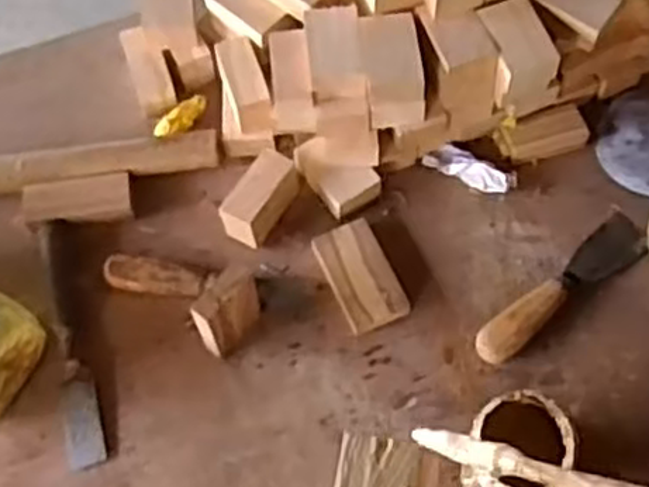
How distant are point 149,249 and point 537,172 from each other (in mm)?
313

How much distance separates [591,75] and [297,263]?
0.283 metres

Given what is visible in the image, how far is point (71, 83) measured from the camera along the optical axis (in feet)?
2.514

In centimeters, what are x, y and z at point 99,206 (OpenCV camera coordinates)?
(-17.1, -2.9, 70.9)

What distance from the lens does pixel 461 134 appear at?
726 millimetres

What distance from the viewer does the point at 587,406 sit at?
2.149 ft

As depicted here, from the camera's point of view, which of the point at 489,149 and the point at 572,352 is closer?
the point at 572,352

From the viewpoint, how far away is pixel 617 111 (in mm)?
743

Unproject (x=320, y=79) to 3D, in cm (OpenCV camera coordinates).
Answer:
(-0.3, -11.9, 65.9)

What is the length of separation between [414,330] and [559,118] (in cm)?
21.4

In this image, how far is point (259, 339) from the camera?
68.0 centimetres

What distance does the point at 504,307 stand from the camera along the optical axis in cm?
67.7

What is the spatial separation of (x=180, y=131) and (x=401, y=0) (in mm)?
212

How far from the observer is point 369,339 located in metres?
0.677

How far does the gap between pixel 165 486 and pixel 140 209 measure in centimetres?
21.3

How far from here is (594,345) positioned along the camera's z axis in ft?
2.199

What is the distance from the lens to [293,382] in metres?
0.670

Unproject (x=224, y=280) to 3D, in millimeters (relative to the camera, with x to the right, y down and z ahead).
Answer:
(-67, 24, 622)

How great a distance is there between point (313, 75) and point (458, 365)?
236 millimetres

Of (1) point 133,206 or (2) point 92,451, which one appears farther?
(1) point 133,206
